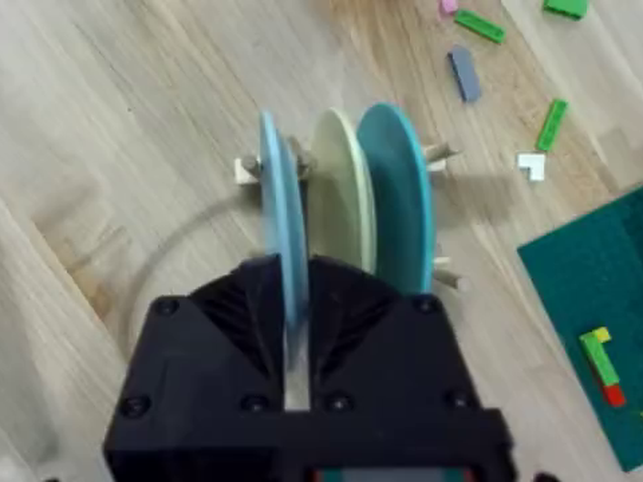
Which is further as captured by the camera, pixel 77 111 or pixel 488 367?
pixel 488 367

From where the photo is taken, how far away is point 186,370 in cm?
12.0

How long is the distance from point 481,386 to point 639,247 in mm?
132

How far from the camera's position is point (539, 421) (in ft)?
1.06

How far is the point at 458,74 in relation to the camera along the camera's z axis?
0.30 m

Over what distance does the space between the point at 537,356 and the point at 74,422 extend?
0.30 m

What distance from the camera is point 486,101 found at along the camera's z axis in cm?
31.1

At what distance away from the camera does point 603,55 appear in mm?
315

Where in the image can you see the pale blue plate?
[276, 221]

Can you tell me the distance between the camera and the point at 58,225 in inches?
11.73

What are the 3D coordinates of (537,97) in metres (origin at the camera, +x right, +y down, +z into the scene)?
(0.135, -0.090, 0.313)

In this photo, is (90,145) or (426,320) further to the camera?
(90,145)

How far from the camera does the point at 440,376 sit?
12.1cm

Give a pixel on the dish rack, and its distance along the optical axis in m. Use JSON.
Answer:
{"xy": [437, 155], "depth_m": 0.272}

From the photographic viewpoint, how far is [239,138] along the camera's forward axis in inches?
11.91

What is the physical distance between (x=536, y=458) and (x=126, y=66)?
0.36 meters

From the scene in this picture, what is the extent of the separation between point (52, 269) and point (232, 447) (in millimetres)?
253

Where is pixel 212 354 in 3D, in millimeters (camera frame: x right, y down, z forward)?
(-28, 29, 125)

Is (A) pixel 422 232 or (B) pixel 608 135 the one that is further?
(B) pixel 608 135
